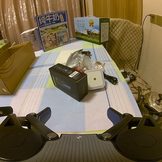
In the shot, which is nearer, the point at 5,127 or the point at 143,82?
the point at 5,127

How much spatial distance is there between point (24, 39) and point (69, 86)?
0.632m

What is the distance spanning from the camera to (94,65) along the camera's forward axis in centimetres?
43.0

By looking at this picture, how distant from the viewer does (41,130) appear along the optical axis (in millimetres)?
58

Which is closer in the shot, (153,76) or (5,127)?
(5,127)

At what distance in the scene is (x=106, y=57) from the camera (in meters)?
0.493

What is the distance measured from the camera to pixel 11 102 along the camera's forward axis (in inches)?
11.55

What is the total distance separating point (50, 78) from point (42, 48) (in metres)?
0.377

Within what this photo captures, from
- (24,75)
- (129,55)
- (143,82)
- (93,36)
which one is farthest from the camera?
(129,55)

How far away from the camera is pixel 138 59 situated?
0.864 metres

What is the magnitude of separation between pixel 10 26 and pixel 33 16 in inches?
24.13

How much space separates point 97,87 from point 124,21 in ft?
2.488

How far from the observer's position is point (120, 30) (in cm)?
70.3

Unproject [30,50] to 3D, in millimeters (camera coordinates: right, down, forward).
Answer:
(-313, -197, 500)

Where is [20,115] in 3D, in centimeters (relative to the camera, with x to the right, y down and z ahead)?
(-20.2, 11.2, 24.9)

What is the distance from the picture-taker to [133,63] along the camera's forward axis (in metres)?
0.886

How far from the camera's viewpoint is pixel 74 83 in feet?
0.797

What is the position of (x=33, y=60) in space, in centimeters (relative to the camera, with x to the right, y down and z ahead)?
(-31.1, -14.0, 54.7)

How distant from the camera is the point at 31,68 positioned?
48.0cm

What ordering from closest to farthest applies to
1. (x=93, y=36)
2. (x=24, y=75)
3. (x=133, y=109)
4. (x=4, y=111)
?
1. (x=4, y=111)
2. (x=133, y=109)
3. (x=24, y=75)
4. (x=93, y=36)

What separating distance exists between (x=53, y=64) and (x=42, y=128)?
1.502 ft

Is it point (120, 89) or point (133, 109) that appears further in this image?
point (120, 89)

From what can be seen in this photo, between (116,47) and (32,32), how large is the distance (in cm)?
74.2
